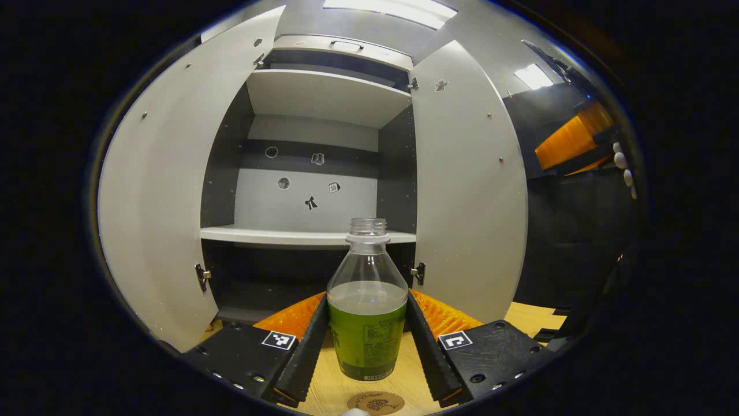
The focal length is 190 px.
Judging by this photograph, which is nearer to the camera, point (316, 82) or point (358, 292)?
point (358, 292)

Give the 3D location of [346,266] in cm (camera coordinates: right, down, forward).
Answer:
(-1.5, 4.4, 12.1)

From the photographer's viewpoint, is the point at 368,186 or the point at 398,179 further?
the point at 368,186

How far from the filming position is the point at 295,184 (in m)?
0.538

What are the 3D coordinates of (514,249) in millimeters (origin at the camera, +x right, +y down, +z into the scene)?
(205, 62, 194)

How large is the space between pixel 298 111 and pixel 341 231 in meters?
0.480

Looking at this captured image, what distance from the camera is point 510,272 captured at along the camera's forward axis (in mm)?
193

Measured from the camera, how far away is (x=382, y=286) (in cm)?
11.1

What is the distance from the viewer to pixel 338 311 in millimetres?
105

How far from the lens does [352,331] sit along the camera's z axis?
9.9 cm

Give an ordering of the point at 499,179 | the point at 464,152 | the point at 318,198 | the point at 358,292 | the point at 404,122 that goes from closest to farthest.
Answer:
the point at 358,292 < the point at 499,179 < the point at 464,152 < the point at 404,122 < the point at 318,198

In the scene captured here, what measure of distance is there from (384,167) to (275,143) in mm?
376

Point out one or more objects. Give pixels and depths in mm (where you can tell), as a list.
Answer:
- open cabinet (312, 173): 559 mm
- wooden table (332, 387)
- round brown coaster (375, 403)

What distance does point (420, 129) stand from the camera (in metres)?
0.405

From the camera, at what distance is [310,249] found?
1.784 ft

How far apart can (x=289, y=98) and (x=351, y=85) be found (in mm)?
191

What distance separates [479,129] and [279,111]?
581 mm

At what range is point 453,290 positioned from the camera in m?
0.290
